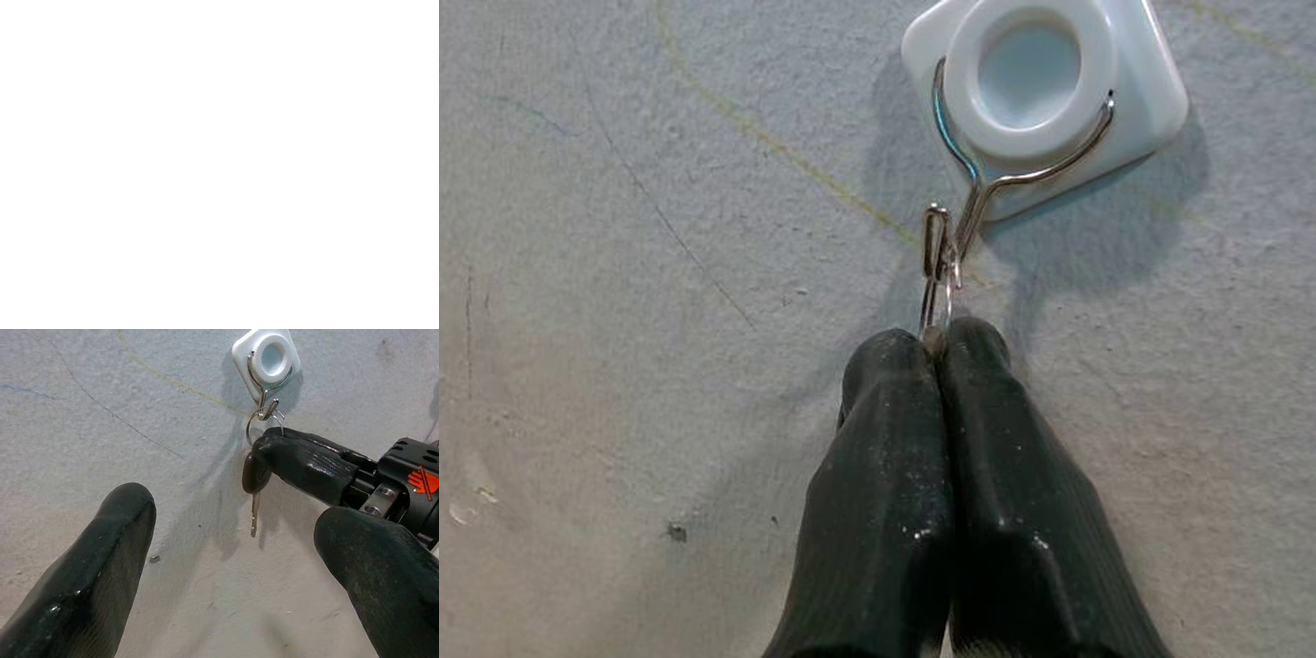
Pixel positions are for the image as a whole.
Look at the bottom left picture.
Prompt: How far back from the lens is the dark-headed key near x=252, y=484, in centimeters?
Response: I'd say 20.9 centimeters.

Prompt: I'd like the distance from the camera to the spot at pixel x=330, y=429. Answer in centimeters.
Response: About 23.3 centimeters from the camera.

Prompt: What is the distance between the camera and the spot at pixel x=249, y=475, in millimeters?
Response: I'd say 204 millimeters.

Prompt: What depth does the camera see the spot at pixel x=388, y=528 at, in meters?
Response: Close to 0.075 meters.

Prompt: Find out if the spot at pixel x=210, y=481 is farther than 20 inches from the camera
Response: No.

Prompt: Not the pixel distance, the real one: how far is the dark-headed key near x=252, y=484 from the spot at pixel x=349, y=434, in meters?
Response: Estimated: 0.106 meters.

